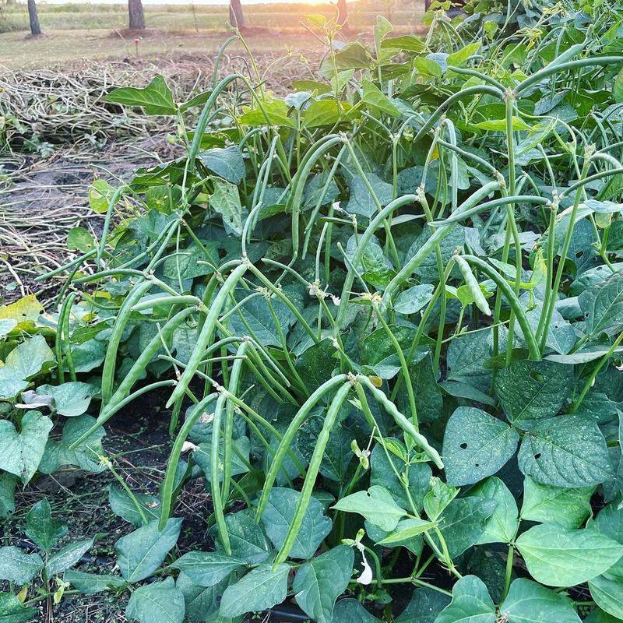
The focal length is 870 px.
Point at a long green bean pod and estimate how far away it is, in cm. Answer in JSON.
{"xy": [312, 472], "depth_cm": 74.5}
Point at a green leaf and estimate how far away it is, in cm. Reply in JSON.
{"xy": [565, 452], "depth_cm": 86.1}
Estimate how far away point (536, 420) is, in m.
0.89
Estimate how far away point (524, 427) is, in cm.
89.6
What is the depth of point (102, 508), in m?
1.14
